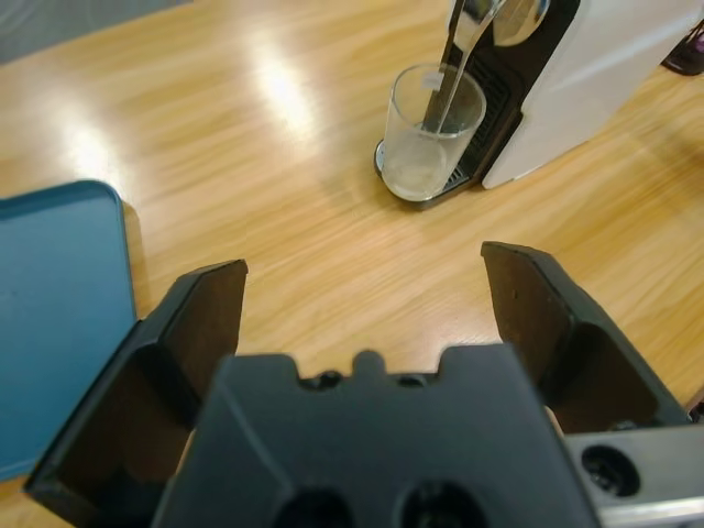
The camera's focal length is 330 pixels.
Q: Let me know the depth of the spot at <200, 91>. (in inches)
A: ~14in
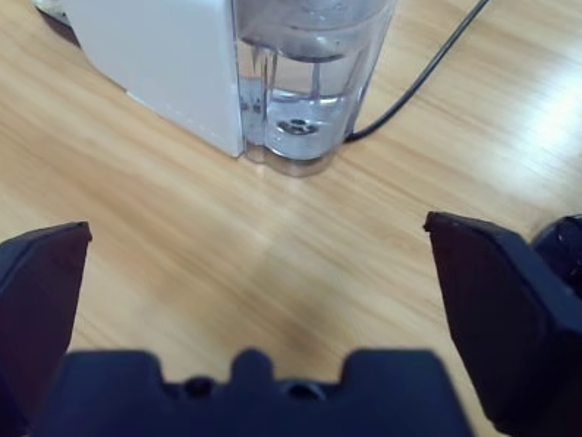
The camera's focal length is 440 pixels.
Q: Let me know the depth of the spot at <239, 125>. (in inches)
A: ~13in
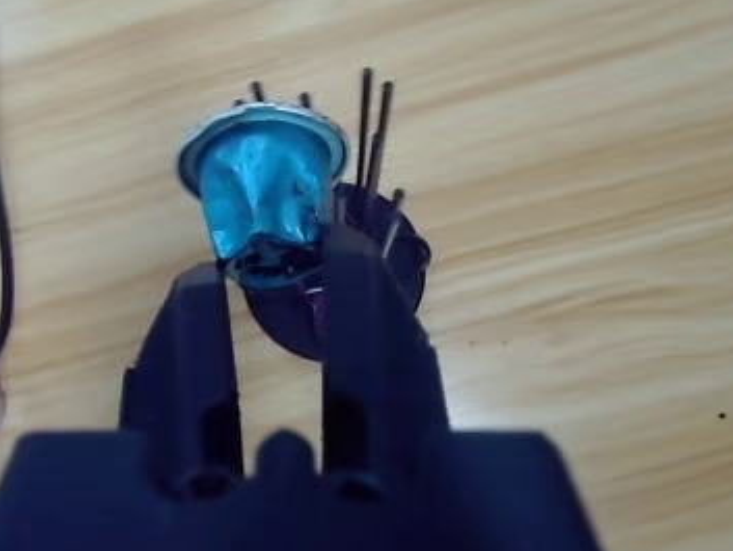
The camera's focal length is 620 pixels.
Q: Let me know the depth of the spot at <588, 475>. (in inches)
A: ~15in
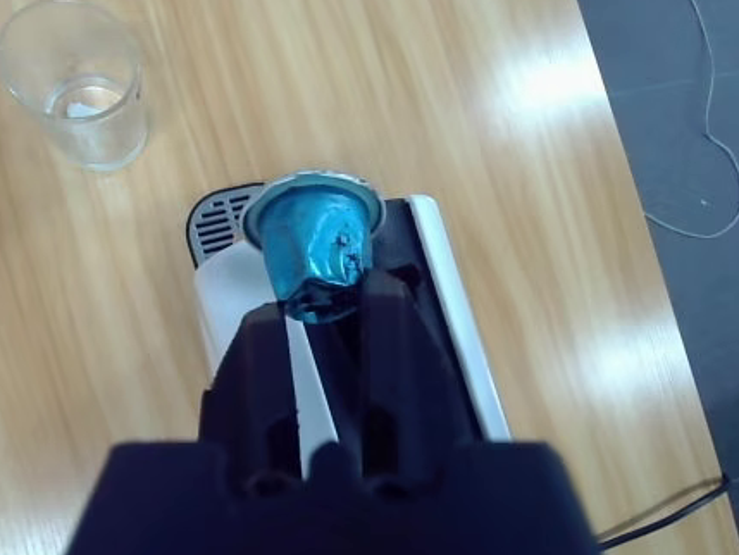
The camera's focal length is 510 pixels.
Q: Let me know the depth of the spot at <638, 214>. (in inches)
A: ~20in
